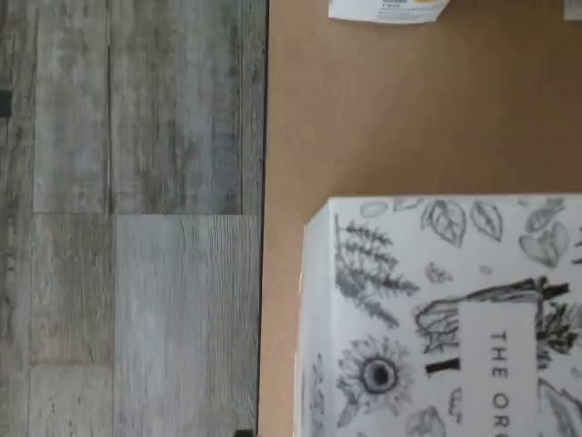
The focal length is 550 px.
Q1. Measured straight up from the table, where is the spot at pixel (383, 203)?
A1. 18.1 cm

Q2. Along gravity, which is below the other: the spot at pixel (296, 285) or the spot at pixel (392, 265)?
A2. The spot at pixel (296, 285)

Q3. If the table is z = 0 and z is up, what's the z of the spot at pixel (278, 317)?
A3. 0.0 cm

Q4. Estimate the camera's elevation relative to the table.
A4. 29.1 cm

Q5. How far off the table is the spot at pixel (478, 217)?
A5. 18.2 cm

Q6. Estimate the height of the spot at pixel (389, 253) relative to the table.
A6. 18.2 cm

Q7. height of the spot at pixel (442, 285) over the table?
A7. 18.3 cm

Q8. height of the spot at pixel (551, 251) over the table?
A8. 18.3 cm

